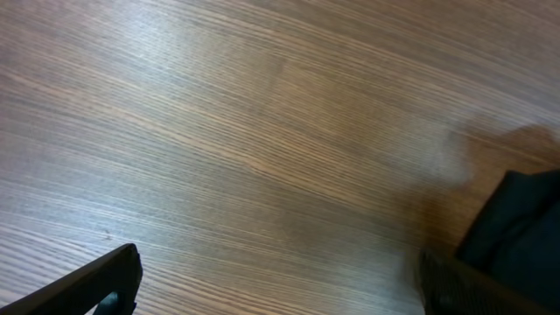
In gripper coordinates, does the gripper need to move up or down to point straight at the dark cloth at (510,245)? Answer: down
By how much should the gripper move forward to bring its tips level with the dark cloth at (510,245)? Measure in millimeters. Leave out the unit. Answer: 125
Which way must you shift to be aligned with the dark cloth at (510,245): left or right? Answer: right
